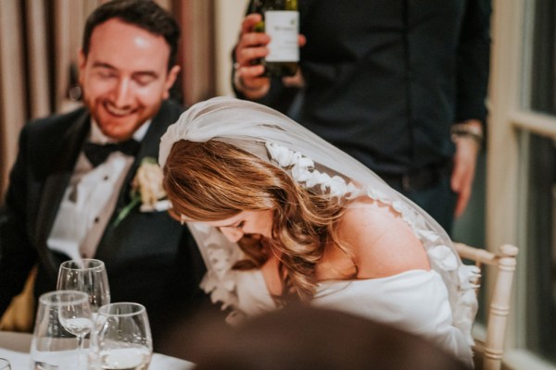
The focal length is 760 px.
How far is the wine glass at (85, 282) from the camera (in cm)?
128.8
